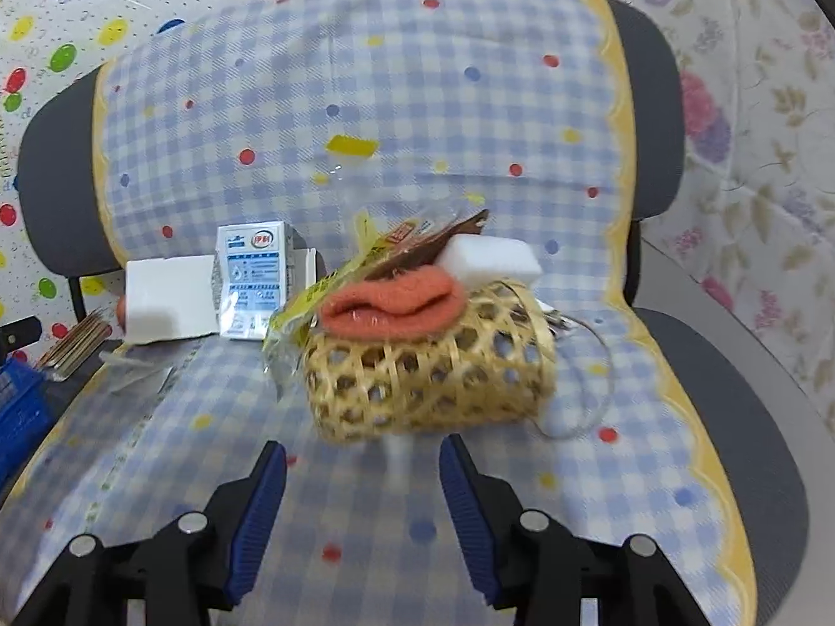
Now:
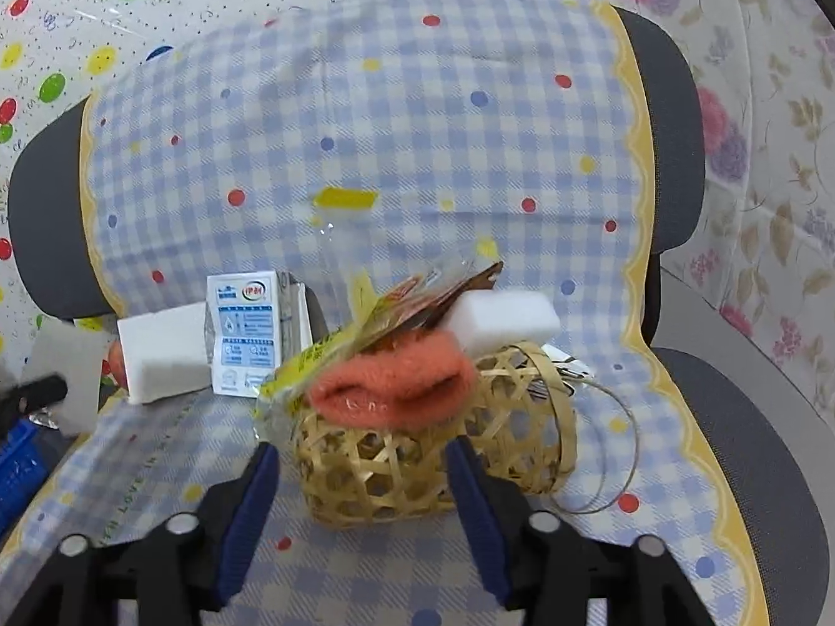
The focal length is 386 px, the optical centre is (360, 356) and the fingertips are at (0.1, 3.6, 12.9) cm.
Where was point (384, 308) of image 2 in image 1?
[383, 248]
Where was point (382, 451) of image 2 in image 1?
[383, 361]
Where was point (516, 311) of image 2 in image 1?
[501, 254]
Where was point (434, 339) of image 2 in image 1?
[428, 268]
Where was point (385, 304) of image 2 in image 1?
[384, 245]
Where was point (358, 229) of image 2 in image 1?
[359, 186]
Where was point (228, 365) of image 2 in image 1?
[235, 310]
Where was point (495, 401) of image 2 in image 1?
[481, 322]
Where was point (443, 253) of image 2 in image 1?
[436, 208]
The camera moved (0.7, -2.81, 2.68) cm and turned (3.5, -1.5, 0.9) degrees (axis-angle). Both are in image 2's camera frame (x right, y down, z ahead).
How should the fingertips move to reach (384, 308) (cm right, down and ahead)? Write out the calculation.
In image 1: (383, 248)
Lens distortion: too large to triangulate
Depth: about 19.5 cm
Right of the camera = (x - centre x) * depth / focal length = (384 - 360) * 19.5 / 386 = 1.2 cm
Down from the camera = (y - centre y) * depth / focal length = (308 - 356) * 19.5 / 386 = -2.4 cm
Offset = (right, down, depth) - fingertips = (1.2, -2.4, 19.5) - (0.1, 3.6, 12.9) = (1.1, -6.0, 6.6) cm
If I closed now, would that point be between the fingertips? no
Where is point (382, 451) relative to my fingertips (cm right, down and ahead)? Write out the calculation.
In image 1: (383, 361)
Lens distortion: small
With the camera's turn undone = (383, 361) rotated by (-3.5, 1.5, -0.9) degrees = (393, 384)
Disparity in y = 384 - 451 = -67 px
Pixels from centre = 384 - 356 = 28 px
Depth = (focal length * move down - pixels from centre * move ahead) / disparity = (386 * (-2.81) - 28 * 2.68) / (-67) = (-1084.66 - 75.04) / (-67) = -1159.7 / (-67) = 17.3 cm
Right of the camera = (x - centre x) * depth / focal length = (382 - 360) * 17.3 / 386 = 1.0 cm
Down from the camera = (y - centre y) * depth / focal length = (451 - 356) * 17.3 / 386 = 4.3 cm
Offset = (right, down, depth) - fingertips = (1.0, 4.3, 17.3) - (0.1, 3.6, 12.9) = (0.9, 0.7, 4.4) cm
If I closed now, would that point be between the fingertips? no
